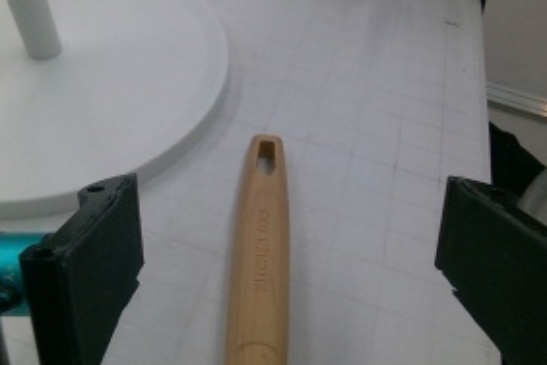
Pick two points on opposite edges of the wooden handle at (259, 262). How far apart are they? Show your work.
True size ≈ 2.1 cm
Edges: (234, 262), (288, 264)
Size in pixels = sqrt((288 - 234)^2 + (264 - 262)^2) = 54 px
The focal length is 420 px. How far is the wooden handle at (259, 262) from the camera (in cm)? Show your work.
Depth = focal length * true size / size in pixels = 420 * 2.1 / 54 = 16.3 cm
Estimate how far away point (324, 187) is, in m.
0.21
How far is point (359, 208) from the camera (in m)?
0.20
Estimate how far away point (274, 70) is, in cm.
25.9
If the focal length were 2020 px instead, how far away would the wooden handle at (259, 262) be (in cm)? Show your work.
Depth = focal length * true size / size in pixels = 2020 * 2.1 / 54 = 78.6 cm
